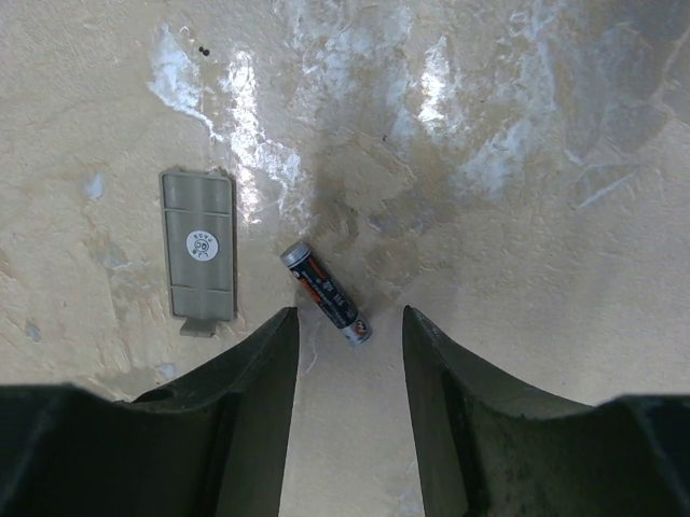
From the surface at [486, 359], how far is the surface at [168, 110]?
Options: 3.0 centimetres | 6.5 centimetres | 14.2 centimetres | 1.4 centimetres
Answer: 14.2 centimetres
From the surface at [326, 186], how far is the surface at [231, 494]?
Options: 9.5 centimetres | 2.7 centimetres | 5.1 centimetres | 17.6 centimetres
Answer: 9.5 centimetres
From the surface at [355, 486], how far is the surface at [175, 288]?
Options: 12.1 centimetres | 19.5 centimetres | 31.4 centimetres
Answer: 12.1 centimetres
What's the range from the camera to the surface at [355, 486]?
Options: 85.2 centimetres | 19.3 centimetres | 31.7 centimetres | 52.0 centimetres
Answer: 19.3 centimetres
For this photo, is the surface at [168, 110] or the surface at [231, 494] closer to the camera?
Options: the surface at [168, 110] | the surface at [231, 494]
Answer: the surface at [231, 494]
